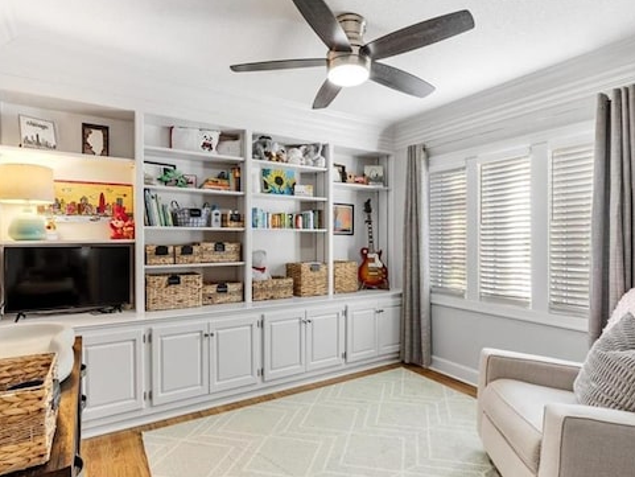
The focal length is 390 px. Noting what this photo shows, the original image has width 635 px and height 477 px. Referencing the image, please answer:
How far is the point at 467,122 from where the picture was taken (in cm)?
364

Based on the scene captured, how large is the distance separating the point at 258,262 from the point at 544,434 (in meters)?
2.67

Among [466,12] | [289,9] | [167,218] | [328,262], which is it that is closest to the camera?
[466,12]

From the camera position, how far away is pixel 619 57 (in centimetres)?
261

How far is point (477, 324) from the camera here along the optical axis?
3.61 meters

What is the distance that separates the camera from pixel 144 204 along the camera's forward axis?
3.08m

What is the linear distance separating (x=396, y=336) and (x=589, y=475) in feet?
8.89

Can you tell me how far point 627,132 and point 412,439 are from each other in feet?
7.81

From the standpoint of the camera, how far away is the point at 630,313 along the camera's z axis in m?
2.03

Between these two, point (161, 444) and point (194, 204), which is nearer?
point (161, 444)

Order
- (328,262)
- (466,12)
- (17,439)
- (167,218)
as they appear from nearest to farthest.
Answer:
(17,439) → (466,12) → (167,218) → (328,262)

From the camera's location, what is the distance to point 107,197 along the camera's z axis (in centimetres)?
310

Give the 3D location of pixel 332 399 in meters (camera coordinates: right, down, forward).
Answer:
(0.12, 1.34, 3.24)

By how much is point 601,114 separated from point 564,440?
2.12 m

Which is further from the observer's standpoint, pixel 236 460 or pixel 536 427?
pixel 236 460

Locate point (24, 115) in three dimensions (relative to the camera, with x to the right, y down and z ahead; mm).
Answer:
(-2075, -865, 2810)

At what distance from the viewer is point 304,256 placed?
165 inches

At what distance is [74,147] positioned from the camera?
3017 mm

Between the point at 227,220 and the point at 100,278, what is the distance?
110 centimetres

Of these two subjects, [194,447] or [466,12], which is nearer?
[466,12]

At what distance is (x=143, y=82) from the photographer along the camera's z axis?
2996 millimetres

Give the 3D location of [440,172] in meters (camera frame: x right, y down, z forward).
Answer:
(1.23, -0.66, 4.00)

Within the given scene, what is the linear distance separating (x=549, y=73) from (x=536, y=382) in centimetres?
221
